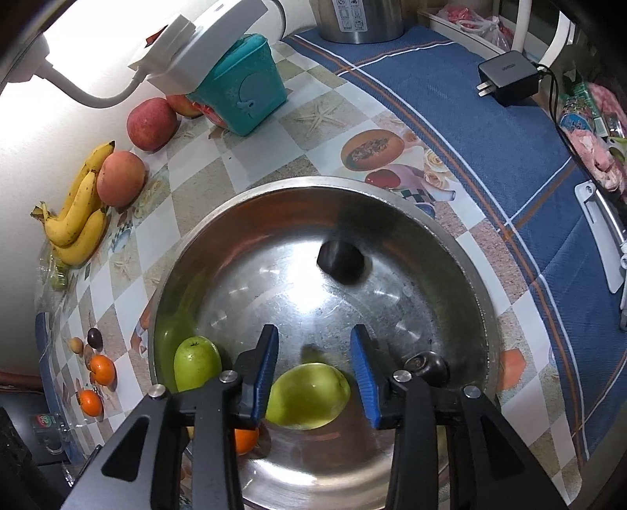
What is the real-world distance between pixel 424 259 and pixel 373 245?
35 mm

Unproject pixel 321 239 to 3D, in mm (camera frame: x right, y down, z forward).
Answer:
(6, -20, 163)

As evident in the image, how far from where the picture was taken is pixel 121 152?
0.20 metres

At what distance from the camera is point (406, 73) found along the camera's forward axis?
0.18 metres

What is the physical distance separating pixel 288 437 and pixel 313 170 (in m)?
0.20

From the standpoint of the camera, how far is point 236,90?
0.509 ft

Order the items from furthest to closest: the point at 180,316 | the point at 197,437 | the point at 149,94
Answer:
the point at 149,94
the point at 180,316
the point at 197,437

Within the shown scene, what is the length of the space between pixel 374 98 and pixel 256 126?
0.12 m

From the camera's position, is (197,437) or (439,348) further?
(439,348)

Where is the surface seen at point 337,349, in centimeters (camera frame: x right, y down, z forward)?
(1.7, 5.2, 15.0)

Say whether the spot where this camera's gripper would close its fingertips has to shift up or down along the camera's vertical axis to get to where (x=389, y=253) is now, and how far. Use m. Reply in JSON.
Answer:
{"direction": "up", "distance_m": 0.047}

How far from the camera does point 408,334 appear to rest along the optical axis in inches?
5.49

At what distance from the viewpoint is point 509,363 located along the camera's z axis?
0.12 meters

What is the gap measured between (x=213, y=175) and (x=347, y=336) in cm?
18.6

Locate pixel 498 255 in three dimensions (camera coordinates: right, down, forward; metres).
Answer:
(0.130, -0.010, 0.131)

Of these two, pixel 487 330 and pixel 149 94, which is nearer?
pixel 487 330

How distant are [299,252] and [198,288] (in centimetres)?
8.4

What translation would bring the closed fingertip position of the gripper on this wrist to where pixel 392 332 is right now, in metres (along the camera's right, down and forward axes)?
(0.050, 0.003, 0.013)

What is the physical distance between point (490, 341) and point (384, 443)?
9.6cm

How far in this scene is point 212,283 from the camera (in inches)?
6.85

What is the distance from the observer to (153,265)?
0.669 feet

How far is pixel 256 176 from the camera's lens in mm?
191

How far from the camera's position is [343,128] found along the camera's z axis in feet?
0.59

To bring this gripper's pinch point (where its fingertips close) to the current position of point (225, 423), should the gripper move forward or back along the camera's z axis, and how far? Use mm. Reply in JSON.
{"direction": "back", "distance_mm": 75}

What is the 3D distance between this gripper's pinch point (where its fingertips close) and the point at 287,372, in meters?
0.03

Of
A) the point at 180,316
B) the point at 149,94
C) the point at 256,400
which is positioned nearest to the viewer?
the point at 256,400

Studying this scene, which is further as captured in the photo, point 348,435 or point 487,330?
point 348,435
